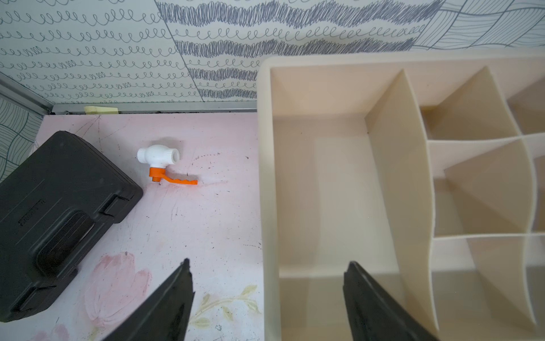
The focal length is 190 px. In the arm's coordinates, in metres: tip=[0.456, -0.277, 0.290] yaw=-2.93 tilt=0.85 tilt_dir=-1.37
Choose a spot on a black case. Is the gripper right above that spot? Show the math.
Black case: pixel (67, 193)
Where the gripper would land: (268, 267)
Offset right in the image ≈ -0.331 m
Offset up in the image ≈ 0.091 m
Image right, in the arm's axes = (cos(yaw), sin(yaw)) = (cos(-2.93), sin(-2.93)) = (-0.978, -0.210)
Image up, in the arm's axes = (-sin(yaw), cos(yaw)) = (0.210, -0.978)
Move = offset right * image right + offset up * image up = -0.331 * (-0.978, -0.210) + 0.091 * (0.210, -0.978) = (0.343, -0.019) m
Goal = tip + move = (0.456, -0.277) + (0.343, -0.019) = (0.799, -0.296) m
Length of the move = sqrt(0.343^2 + (-0.019)^2) = 0.344 m
Lined up (within 0.02 m)? 0.344 >= 0.02, so no
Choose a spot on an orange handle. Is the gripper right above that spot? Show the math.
Orange handle: pixel (157, 173)
Where the gripper would land: (268, 267)
Offset right in the image ≈ -0.210 m
Offset up in the image ≈ 0.137 m
Image right, in the arm's axes = (cos(yaw), sin(yaw)) = (cos(-2.93), sin(-2.93)) = (-0.978, -0.210)
Image up, in the arm's axes = (-sin(yaw), cos(yaw)) = (0.210, -0.978)
Move = offset right * image right + offset up * image up = -0.210 * (-0.978, -0.210) + 0.137 * (0.210, -0.978) = (0.234, -0.090) m
Goal = tip + move = (0.456, -0.277) + (0.234, -0.090) = (0.690, -0.367) m
Length of the move = sqrt(0.234^2 + (-0.090)^2) = 0.251 m
Lined up (within 0.02 m)? 0.251 >= 0.02, so no
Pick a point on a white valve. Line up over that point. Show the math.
White valve: pixel (157, 155)
Where the gripper would land: (268, 267)
Offset right in the image ≈ -0.208 m
Offset up in the image ≈ 0.165 m
Image right, in the arm's axes = (cos(yaw), sin(yaw)) = (cos(-2.93), sin(-2.93)) = (-0.978, -0.210)
Image up, in the arm's axes = (-sin(yaw), cos(yaw)) = (0.210, -0.978)
Move = offset right * image right + offset up * image up = -0.208 * (-0.978, -0.210) + 0.165 * (0.210, -0.978) = (0.238, -0.118) m
Goal = tip + move = (0.456, -0.277) + (0.238, -0.118) = (0.694, -0.395) m
Length of the move = sqrt(0.238^2 + (-0.118)^2) = 0.266 m
Lined up already (within 0.02 m)? 0.266 >= 0.02, so no
